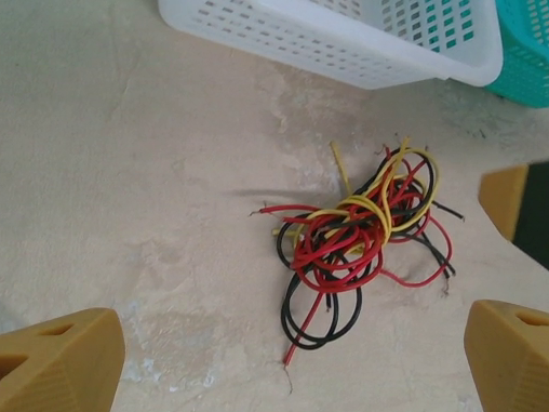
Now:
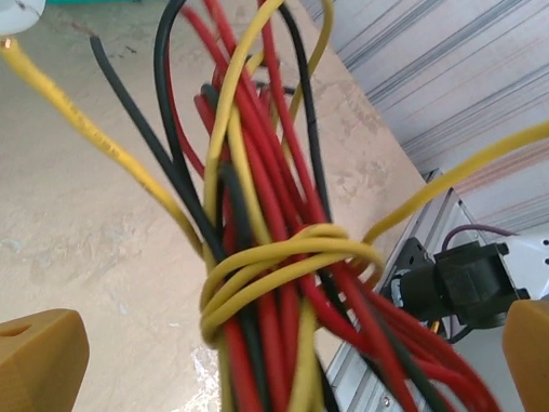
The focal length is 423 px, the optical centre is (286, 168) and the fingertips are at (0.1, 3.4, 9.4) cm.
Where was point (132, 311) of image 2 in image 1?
[402, 355]
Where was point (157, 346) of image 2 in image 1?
[407, 403]
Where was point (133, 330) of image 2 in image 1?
[397, 373]
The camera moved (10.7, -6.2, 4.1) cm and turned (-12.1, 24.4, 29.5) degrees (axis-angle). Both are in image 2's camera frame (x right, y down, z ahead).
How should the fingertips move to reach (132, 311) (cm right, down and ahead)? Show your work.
In image 1: (402, 355)
Lens distortion: small
Corrected for the turn = (402, 355) rotated by (12.1, -24.4, -29.5) degrees = (272, 223)
Shift in x = 272 - 132 = 140 px
Pixels from centre = 272 - 286 = -14 px
Depth = (focal length * move right - pixels from centre * move ahead) / shift = (423 * 10.7 - (-14) * 4.1) / 140 = (4526.1 - (-57.4)) / 140 = 4583.5 / 140 = 32.7 cm
Right of the camera ≈ -12.1 cm
Down from the camera ≈ 11.2 cm
Offset = (right, down, depth) - fingertips = (-12.1, 11.2, 32.7) - (0.1, 3.4, 9.4) = (-12.2, 7.8, 23.3) cm
Between the fingers? no
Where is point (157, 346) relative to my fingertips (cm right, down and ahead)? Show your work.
In image 1: (407, 403)
Lens distortion: small
Corrected for the turn = (407, 403) rotated by (12.1, -24.4, -29.5) degrees = (293, 254)
Shift in x = 293 - 157 = 136 px
Pixels from centre = 293 - 286 = 7 px
Depth = (focal length * move right - pixels from centre * move ahead) / shift = (423 * 10.7 - 7 * 4.1) / 136 = (4526.1 - 28.7) / 136 = 4497.4 / 136 = 33.1 cm
Right of the camera ≈ -10.2 cm
Down from the camera ≈ 14.1 cm
Offset = (right, down, depth) - fingertips = (-10.2, 14.1, 33.1) - (0.1, 3.4, 9.4) = (-10.3, 10.7, 23.7) cm
Between the fingers? no
